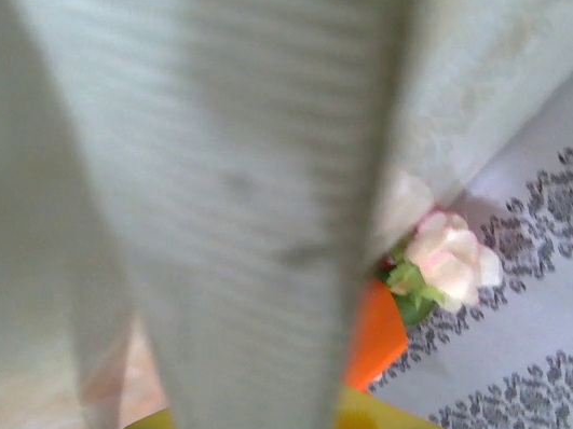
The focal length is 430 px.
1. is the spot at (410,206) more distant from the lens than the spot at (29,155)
Yes
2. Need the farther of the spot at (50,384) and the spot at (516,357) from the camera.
spot at (516,357)
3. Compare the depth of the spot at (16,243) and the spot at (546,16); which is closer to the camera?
spot at (16,243)
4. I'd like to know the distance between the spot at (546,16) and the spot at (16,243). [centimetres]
18.5
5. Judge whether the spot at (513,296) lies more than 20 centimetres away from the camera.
Yes
